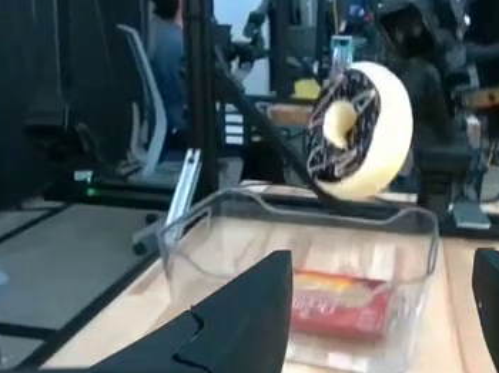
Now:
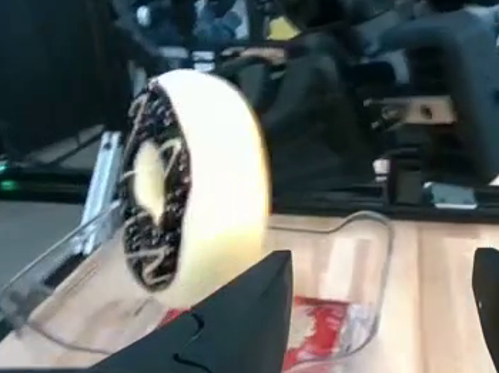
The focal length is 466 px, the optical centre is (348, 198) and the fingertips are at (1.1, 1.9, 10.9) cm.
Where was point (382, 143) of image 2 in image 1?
[457, 121]
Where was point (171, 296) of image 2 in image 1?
[348, 186]
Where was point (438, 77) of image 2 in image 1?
out of view
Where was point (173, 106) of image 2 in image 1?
[367, 76]
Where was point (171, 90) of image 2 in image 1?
[365, 70]
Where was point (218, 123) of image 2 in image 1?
[389, 88]
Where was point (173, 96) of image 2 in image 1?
[366, 72]
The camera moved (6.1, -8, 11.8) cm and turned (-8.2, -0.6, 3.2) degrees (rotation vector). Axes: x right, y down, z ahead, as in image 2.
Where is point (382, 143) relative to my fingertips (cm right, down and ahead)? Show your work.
Same point in image 1: (457, 121)
Lens distortion: small
With the camera's turn undone = (457, 121) rotated by (8.2, 0.6, -3.2) degrees = (460, 44)
Shift in y = 44 - 143 = -99 px
Pixels from centre = 44 - 198 = -154 px
Depth = (focal length · move down - pixels from centre · move ahead) / shift = (466 · (-8) - (-154) · 11.8) / (-99) = (-3728 - (-1817.2)) / (-99) = -1910.8 / (-99) = 19.3 cm
Right of the camera = (x - centre x) · depth / focal length = (382 - 348) · 19.3 / 466 = 1.4 cm
Down from the camera = (y - centre y) · depth / focal length = (143 - 198) · 19.3 / 466 = -2.3 cm
From the fingertips = (right, down, depth) - fingertips = (1.4, -2.3, 19.3) - (1.1, 1.9, 10.9) = (0.3, -4.2, 8.4) cm
Between the fingers? no
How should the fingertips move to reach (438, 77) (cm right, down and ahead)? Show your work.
Same point in image 1: out of view, so can't triangulate
Depth ≈ 16.4 cm
Right of the camera = (x - centre x) · depth / focal length = (438 - 348) · 16.4 / 466 = 3.2 cm
Down from the camera = (y - centre y) · depth / focal length = (77 - 198) · 16.4 / 466 = -4.3 cm
From the fingertips = (right, down, depth) - fingertips = (3.2, -4.3, 16.4) - (1.1, 1.9, 10.9) = (2.1, -6.2, 5.5) cm
Between the fingers? no
